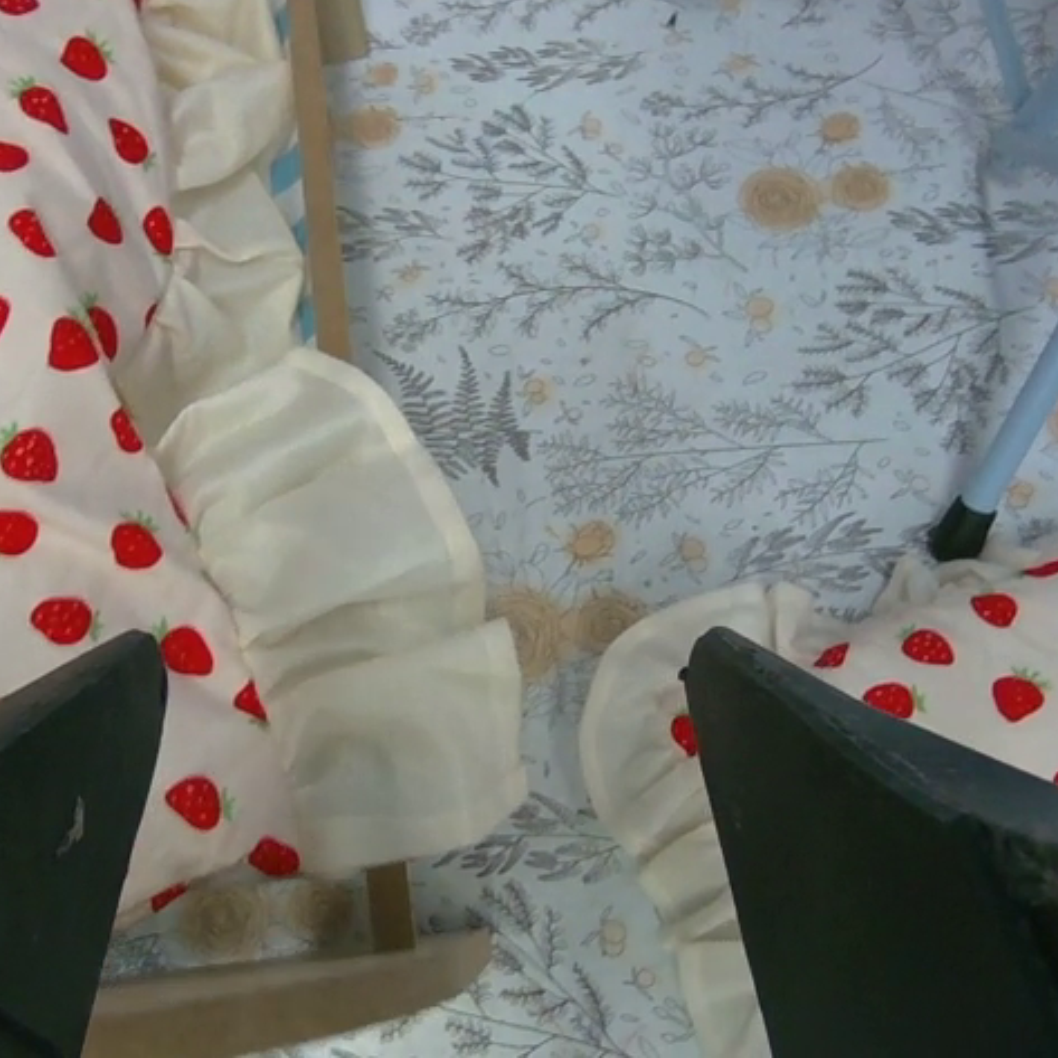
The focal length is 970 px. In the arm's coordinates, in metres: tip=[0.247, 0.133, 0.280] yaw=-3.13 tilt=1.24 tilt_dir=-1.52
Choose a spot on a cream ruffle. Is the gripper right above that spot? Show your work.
Cream ruffle: at (338, 549)
Going straight down, the gripper lands at: (496, 774)
Offset right in the picture ≈ -0.045 m
Offset up in the picture ≈ 0.067 m
Picture right, in the arm's axes = (cos(yaw), sin(yaw)) = (cos(-3.13), sin(-3.13)) = (-1.000, -0.012)
Picture up, in the arm's axes = (-sin(yaw), cos(yaw)) = (0.012, -1.000)
Move = offset right × picture right + offset up × picture up = -0.045 × (-1.000, -0.012) + 0.067 × (0.012, -1.000) = (0.046, -0.066) m
Target = tip + move = (0.247, 0.133) + (0.046, -0.066) = (0.293, 0.067) m
Distance to move = √(0.046² + (-0.066)²) = 0.080 m
Lined up (within 0.02 m)? 0.080 ≥ 0.02, so no
